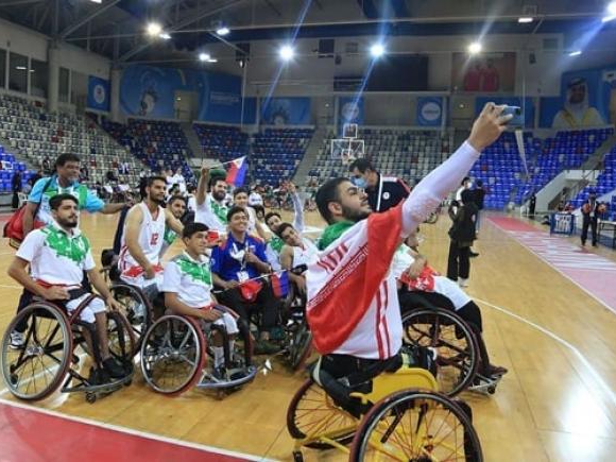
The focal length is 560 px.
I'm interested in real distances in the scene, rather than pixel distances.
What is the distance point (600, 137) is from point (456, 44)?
24.1 ft

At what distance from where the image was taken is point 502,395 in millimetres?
3342

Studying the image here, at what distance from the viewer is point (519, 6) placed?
20812 millimetres

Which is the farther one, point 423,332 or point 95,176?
point 95,176

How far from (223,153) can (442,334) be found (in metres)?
25.1

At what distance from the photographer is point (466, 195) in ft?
21.1

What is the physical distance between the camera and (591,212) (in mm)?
12073

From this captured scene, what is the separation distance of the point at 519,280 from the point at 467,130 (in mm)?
20529

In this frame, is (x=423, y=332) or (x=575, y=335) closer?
(x=423, y=332)

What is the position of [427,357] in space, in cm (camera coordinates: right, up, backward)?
(50, -53, -232)

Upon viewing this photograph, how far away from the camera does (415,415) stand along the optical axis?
265 cm

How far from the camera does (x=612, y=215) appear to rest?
18787 mm

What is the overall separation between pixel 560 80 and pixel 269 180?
1390cm

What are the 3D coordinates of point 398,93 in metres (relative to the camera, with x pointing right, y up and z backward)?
(4.26, 6.44, -26.20)

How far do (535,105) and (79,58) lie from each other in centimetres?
2022

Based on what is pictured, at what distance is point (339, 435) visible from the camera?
7.60 ft

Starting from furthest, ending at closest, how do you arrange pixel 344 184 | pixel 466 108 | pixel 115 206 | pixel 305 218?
pixel 466 108, pixel 305 218, pixel 115 206, pixel 344 184

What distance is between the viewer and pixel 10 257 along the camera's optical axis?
7.50 metres

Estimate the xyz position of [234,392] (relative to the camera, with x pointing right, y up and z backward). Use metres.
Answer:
(-0.42, -0.93, -3.18)

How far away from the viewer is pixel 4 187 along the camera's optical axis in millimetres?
15679

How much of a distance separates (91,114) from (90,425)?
78.6 feet

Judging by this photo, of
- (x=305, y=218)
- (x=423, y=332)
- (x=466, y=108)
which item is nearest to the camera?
(x=423, y=332)
